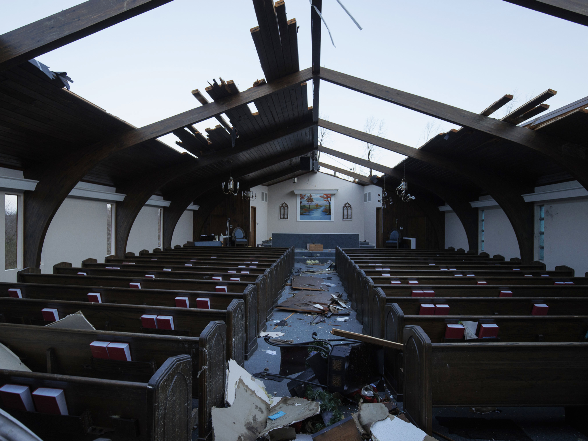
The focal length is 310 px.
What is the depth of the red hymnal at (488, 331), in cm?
265.8
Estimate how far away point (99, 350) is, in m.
2.04
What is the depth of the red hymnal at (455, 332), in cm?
269.7
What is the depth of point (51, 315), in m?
2.97
